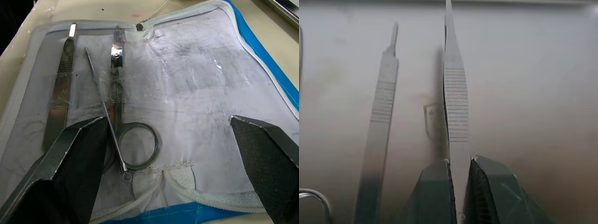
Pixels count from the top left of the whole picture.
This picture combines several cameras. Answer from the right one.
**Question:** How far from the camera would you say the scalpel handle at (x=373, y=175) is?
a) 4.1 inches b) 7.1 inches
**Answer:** a

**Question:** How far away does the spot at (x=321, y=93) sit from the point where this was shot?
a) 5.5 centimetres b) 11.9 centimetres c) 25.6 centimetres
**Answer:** b

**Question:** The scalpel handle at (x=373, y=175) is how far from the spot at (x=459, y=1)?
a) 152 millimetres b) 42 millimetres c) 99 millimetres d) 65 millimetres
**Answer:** c

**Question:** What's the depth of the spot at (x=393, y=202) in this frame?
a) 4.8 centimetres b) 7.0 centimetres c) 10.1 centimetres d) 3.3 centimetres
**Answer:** c

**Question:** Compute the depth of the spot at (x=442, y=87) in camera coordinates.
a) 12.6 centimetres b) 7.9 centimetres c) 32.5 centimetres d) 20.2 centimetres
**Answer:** a

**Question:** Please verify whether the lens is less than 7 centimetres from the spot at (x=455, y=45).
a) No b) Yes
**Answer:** a

